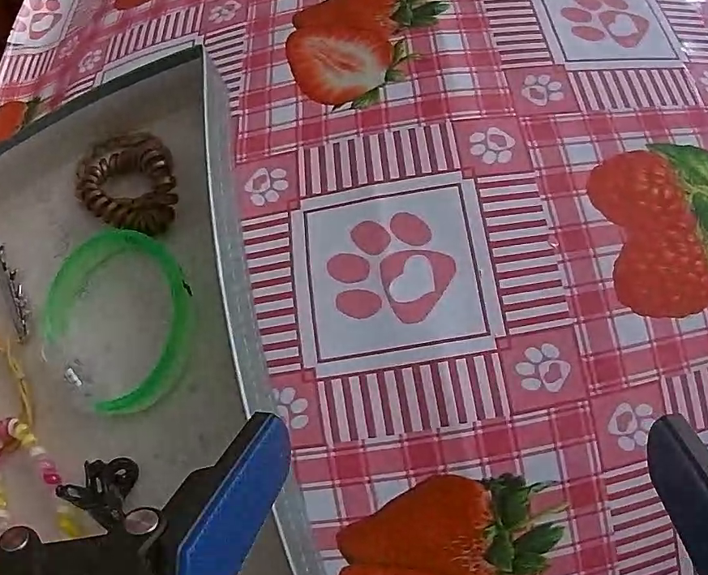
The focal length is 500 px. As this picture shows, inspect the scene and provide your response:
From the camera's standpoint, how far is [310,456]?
17.8 centimetres

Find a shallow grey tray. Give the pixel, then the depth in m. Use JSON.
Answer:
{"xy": [218, 181], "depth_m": 0.185}

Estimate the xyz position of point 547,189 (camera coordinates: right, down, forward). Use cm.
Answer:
(7.8, -4.0, 19.0)

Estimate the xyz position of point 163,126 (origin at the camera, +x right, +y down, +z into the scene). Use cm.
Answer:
(-9.7, -7.6, 22.6)

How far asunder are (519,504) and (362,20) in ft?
0.76

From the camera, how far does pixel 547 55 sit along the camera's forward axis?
0.21 meters

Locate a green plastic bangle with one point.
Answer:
(117,319)

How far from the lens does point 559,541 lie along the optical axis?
0.503 ft

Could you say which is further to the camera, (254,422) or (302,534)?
(302,534)

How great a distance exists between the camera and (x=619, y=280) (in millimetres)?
174

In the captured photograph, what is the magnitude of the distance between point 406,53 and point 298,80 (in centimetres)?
5.4

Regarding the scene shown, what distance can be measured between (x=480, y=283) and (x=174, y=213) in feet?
0.43

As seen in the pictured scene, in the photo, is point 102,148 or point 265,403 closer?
point 265,403

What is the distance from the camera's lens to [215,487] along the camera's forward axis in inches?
3.62

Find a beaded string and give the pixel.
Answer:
[12,442]

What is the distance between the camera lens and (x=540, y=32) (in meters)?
0.21

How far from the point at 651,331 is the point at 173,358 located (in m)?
0.18

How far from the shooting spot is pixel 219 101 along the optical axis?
0.685 feet

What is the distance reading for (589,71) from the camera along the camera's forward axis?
20.3 centimetres

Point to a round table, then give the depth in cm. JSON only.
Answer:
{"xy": [543, 69], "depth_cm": 20.7}

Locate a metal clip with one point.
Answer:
(7, 286)

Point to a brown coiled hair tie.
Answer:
(126,182)
